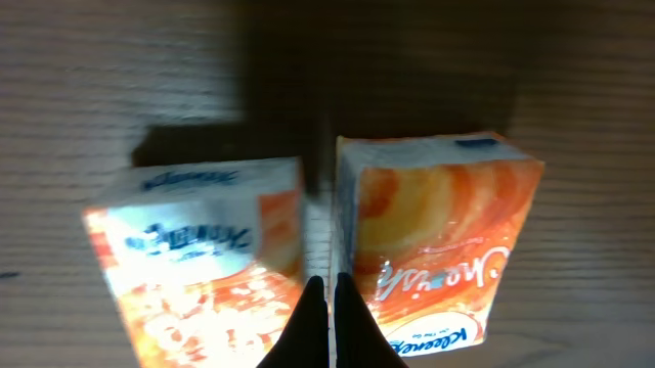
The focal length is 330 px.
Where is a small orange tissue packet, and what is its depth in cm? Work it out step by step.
Position in the image: (194, 224)
Opposite edges: (105, 273), (302, 260)
Size in the image = √((302 − 105)² + (273 − 260)²) = 197 px
Actual size ≈ 5.0 cm
Depth = focal length × actual size ÷ size in the image = 330 × 5.0 ÷ 197 = 8.4 cm
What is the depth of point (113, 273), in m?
0.08
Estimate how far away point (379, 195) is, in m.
0.08
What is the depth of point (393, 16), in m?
0.09
